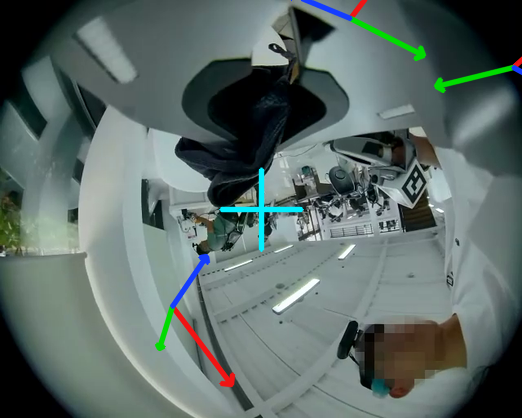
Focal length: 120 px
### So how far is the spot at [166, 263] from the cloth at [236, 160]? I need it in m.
Around 1.65 meters.

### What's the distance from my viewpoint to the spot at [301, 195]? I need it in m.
Roughly 3.48 meters from the viewpoint.

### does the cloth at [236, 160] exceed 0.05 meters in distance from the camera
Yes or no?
yes

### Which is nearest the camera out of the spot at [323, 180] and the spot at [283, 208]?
The spot at [323, 180], it seems.

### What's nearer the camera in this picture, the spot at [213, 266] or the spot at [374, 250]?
Closer: the spot at [374, 250]

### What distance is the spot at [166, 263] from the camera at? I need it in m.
Roughly 1.14 meters.

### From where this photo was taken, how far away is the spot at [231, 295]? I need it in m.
About 2.73 meters from the camera.

